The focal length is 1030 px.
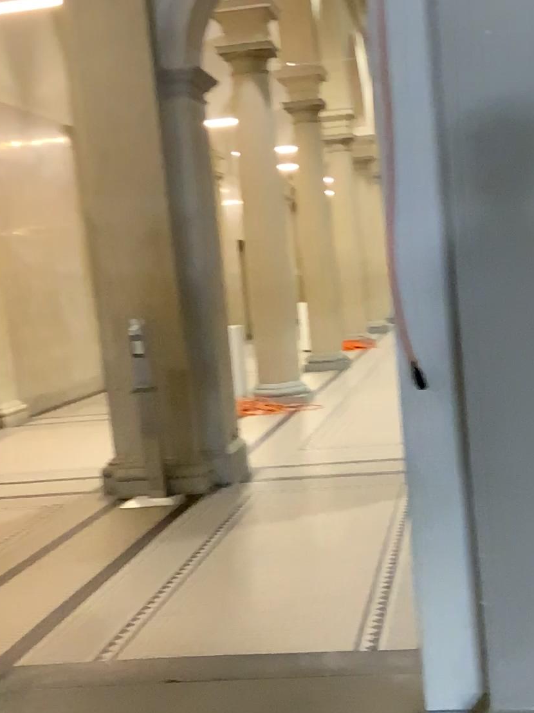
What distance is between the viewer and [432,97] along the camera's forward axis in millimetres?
2771

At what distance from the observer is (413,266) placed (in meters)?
2.90

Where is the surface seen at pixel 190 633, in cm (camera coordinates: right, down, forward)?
(-33, 122, 451)

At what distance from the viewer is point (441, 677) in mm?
3012

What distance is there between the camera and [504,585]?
2799 mm

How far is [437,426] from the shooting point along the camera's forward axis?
2910 millimetres

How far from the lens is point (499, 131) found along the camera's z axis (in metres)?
2.69

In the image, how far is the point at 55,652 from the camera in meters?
4.44

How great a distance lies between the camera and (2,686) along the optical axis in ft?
13.7

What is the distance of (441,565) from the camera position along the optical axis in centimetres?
295
